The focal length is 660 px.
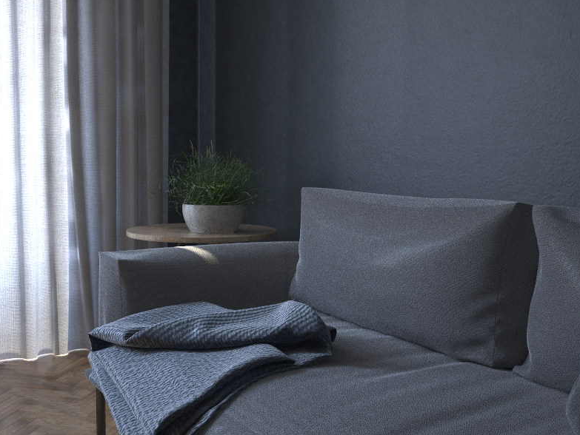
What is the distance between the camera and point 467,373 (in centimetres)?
143

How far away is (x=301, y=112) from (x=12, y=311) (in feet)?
5.00

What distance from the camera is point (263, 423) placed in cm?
125

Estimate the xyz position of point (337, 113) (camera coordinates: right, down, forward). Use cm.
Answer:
(18, -39, 248)

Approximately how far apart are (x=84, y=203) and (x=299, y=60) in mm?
1159

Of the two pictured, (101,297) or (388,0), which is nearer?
(101,297)

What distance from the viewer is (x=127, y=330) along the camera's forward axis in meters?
1.69

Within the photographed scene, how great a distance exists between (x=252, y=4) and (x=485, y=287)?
6.40 feet

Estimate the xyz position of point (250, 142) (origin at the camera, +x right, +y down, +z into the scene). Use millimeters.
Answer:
(-181, -346, 3030)

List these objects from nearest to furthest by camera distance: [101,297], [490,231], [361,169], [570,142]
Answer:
1. [490,231]
2. [570,142]
3. [101,297]
4. [361,169]

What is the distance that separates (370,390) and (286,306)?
39cm

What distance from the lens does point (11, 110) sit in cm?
281

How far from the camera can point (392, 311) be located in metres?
1.66

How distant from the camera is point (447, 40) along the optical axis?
2.01 m

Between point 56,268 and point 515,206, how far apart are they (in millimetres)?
2131

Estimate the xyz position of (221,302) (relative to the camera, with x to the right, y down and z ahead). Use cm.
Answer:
(-21, 27, 206)

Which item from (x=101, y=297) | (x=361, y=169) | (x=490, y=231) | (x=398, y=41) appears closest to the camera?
(x=490, y=231)

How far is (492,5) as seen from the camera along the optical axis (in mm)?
1865

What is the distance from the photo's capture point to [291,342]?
1.53m

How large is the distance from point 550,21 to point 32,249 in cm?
223

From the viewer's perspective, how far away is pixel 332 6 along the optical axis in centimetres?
248

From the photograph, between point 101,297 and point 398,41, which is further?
point 398,41

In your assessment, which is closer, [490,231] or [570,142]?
[490,231]
